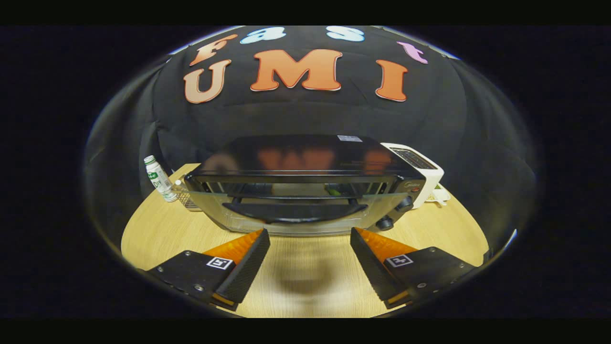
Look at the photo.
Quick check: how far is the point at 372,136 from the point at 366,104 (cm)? 18.7 cm
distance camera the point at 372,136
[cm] 70.1 cm
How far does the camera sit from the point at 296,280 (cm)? 23.3 cm
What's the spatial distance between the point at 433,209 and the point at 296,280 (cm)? 45.2 cm
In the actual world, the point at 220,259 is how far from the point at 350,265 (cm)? 26.9 cm
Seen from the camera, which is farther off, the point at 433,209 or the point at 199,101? The point at 199,101
